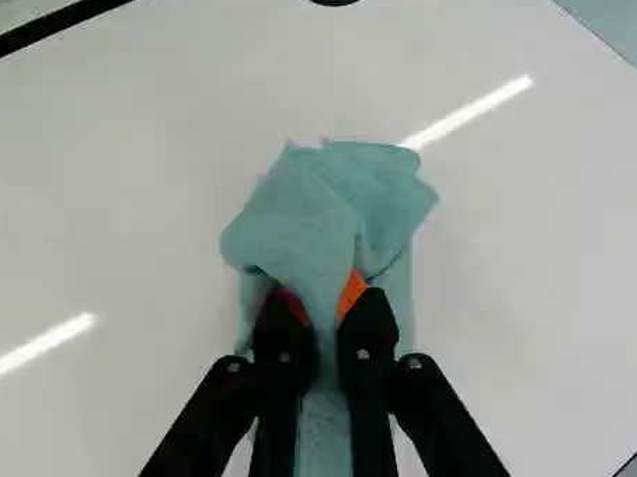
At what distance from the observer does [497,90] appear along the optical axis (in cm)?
32.3

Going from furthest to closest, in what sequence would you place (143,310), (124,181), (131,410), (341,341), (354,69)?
1. (354,69)
2. (124,181)
3. (143,310)
4. (131,410)
5. (341,341)

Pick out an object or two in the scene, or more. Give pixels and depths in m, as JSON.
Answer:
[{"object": "towel", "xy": [333, 202], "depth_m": 0.150}]

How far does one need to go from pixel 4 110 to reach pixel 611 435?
23.00 inches

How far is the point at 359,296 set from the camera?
0.138 meters

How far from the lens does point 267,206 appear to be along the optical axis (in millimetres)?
158

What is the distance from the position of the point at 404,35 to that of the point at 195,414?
387 millimetres

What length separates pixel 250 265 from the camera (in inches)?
5.81

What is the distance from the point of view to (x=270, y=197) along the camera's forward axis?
0.160 meters

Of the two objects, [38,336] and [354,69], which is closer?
[38,336]

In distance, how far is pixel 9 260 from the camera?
0.276 m

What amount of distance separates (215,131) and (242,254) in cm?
20.9

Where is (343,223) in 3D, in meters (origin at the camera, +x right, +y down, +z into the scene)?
(0.011, -0.007, 0.146)

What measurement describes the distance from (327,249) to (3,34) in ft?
1.549

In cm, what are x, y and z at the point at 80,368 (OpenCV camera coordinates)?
(-17.4, 9.4, 25.1)

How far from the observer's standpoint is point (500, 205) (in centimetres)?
28.5

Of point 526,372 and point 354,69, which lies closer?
point 526,372

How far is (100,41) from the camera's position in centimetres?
35.1
